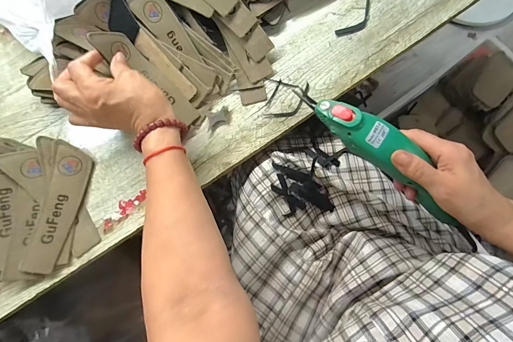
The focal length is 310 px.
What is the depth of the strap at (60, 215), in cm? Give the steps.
Opposite edges: (76, 147), (39, 275)
Real span ≈ 16.5 cm
Apparent span = √((76 - 39)² + (275 - 147)²) = 133 px
Distance = focal length × real span / apparent span = 310 × 16.5 / 133 = 38.5 cm
